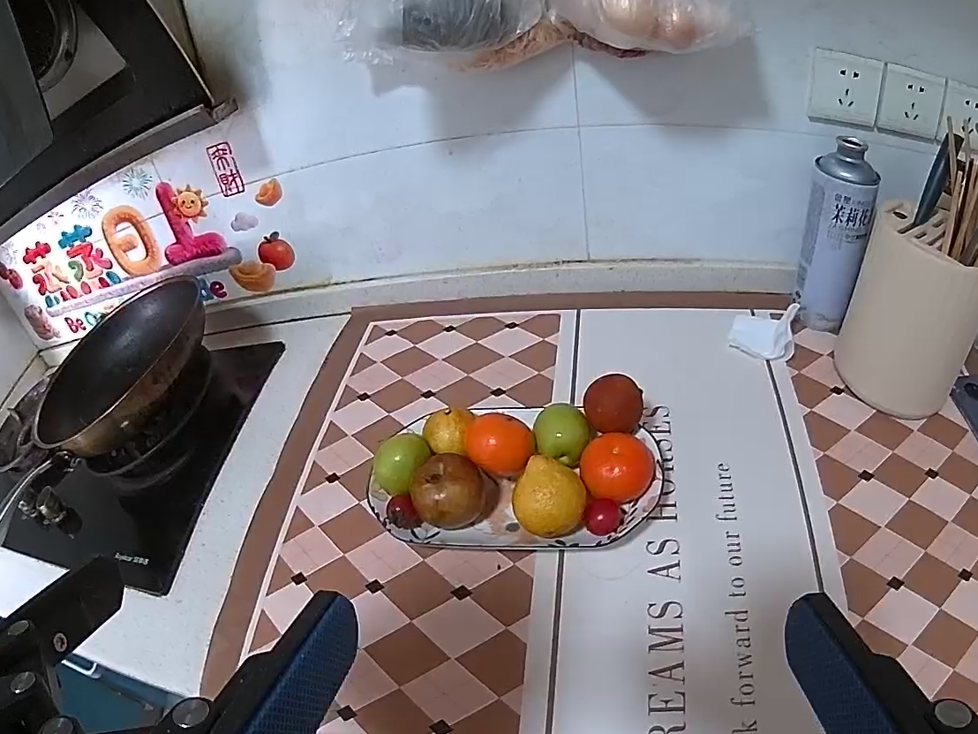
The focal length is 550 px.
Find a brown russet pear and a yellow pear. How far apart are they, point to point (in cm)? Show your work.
Brown russet pear: pixel (446, 488), depth ≈ 45.2 cm
Yellow pear: pixel (548, 498), depth ≈ 43.5 cm
Difference across the image ≈ 8.7 cm
Depth difference = 45.2 − 43.5 = 1.7 cm
Straight-line distance = √(difference across the image² + depth difference²) = √(8.7² + 1.7²) = 8.9 cm
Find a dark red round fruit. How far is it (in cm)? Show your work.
Pixel: (613, 402)
Opposite edges: (583, 404), (643, 404)
Span in pixels = 643 − 583 = 60 px
Physical span ≈ 5.5 cm
Depth = focal length × physical span ÷ span in pixels = 550 × 5.5 ÷ 60 = 50.4 cm
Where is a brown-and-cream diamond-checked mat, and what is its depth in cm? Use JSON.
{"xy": [440, 604], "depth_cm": 44.9}
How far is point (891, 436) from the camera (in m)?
0.524
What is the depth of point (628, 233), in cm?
65.8
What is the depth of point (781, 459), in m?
0.518
